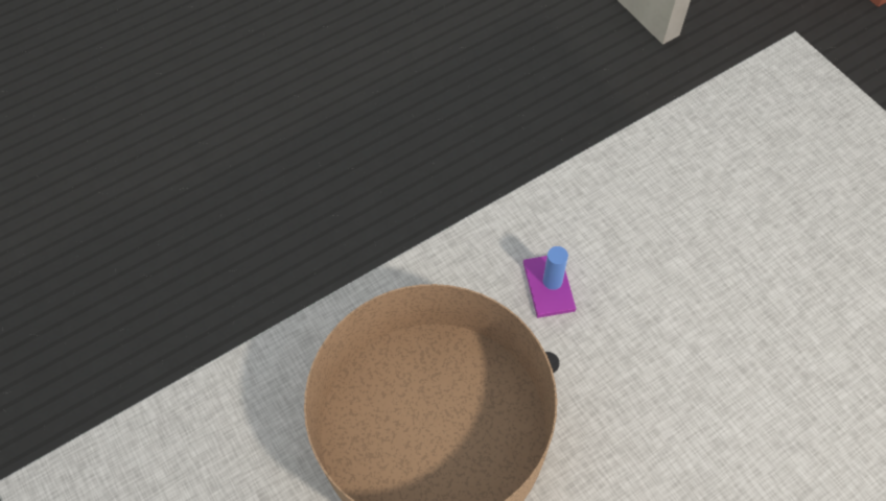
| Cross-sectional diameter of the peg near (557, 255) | 2.1 cm |
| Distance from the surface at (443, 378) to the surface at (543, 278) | 15.5 cm |
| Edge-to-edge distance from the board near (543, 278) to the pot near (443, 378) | 5.1 cm |
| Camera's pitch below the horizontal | 61° |
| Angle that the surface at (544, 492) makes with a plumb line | 90° |
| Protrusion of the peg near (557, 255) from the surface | 5.9 cm |
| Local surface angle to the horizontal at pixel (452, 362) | 0° |
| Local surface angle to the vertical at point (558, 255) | 90° |
